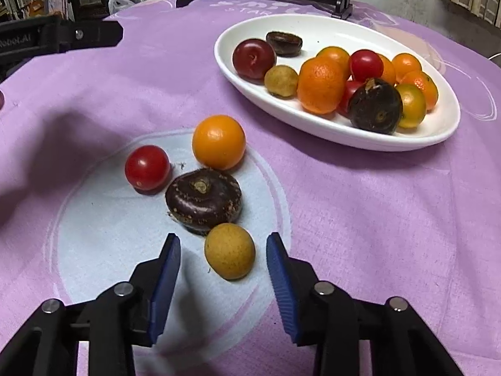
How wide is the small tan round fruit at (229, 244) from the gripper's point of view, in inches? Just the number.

1.1

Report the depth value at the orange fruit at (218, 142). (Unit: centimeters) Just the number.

15.4

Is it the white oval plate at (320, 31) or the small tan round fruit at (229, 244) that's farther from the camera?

white oval plate

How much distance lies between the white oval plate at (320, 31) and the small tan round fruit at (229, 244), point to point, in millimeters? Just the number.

313

